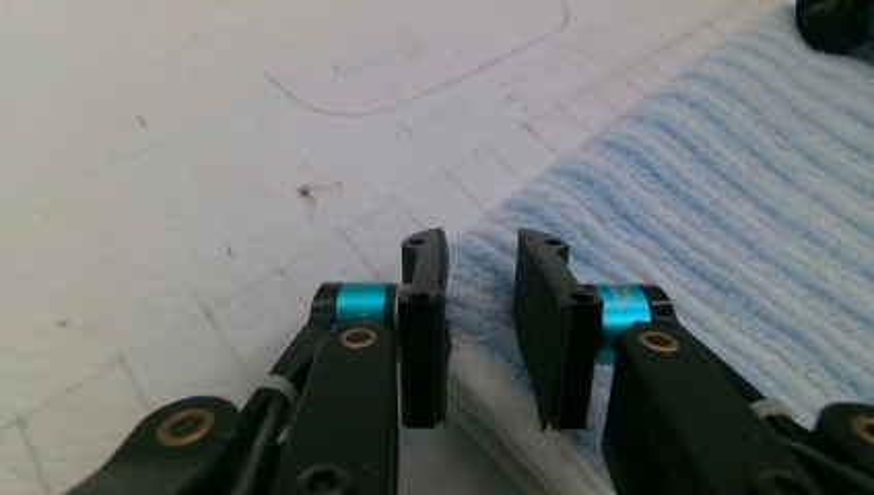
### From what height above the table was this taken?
It's 0.109 metres up.

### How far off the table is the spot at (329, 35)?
Its height is 0.000 metres.

